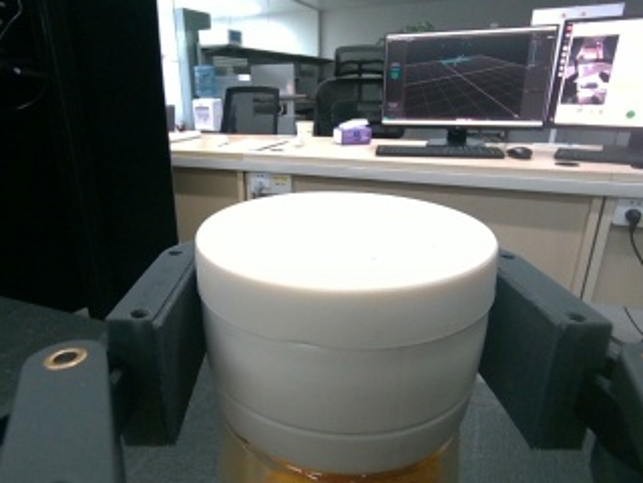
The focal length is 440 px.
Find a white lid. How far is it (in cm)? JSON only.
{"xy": [348, 292], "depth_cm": 6.2}
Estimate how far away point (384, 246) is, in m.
0.08
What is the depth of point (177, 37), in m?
5.42
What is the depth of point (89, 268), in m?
1.45
